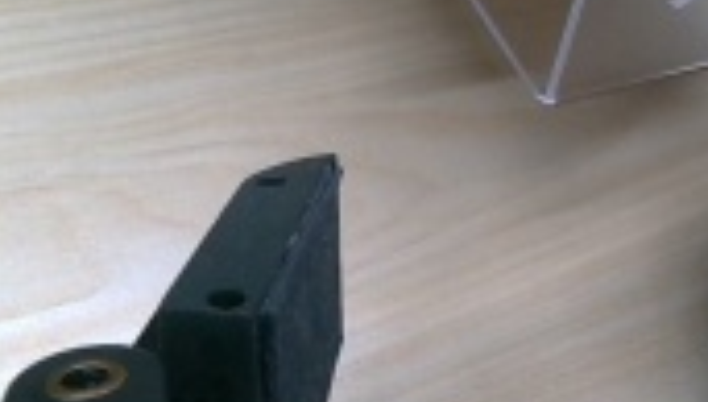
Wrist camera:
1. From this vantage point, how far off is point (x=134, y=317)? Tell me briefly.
Relative to the camera, point (x=134, y=317) sits at a depth of 175 mm.
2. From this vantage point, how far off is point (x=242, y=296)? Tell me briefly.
Relative to the camera, point (x=242, y=296) sits at a depth of 82 mm.
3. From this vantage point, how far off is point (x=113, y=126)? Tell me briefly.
Relative to the camera, point (x=113, y=126) sits at a depth of 202 mm.
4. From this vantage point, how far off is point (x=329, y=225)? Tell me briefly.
Relative to the camera, point (x=329, y=225) sits at a depth of 108 mm.
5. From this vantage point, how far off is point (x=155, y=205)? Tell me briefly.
Relative to the camera, point (x=155, y=205) sits at a depth of 190 mm.
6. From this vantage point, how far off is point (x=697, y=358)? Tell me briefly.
Relative to the camera, point (x=697, y=358) sits at a depth of 177 mm.
